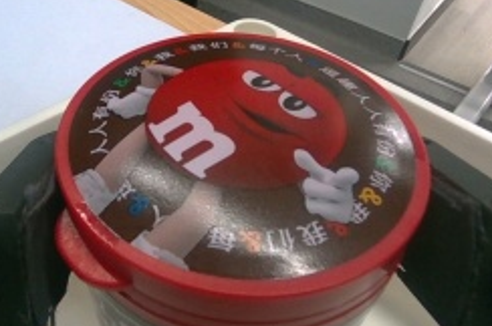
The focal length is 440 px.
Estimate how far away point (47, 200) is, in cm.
6.6
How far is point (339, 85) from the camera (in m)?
0.075
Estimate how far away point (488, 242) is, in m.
0.062
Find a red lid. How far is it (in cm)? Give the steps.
Location: (236, 182)
Opposite edges: (57, 165), (428, 165)
Span in pixels = 428 − 57 = 371 px
Physical span ≈ 5.3 cm
Depth = focal length × physical span / span in pixels = 440 × 5.3 / 371 = 6.3 cm
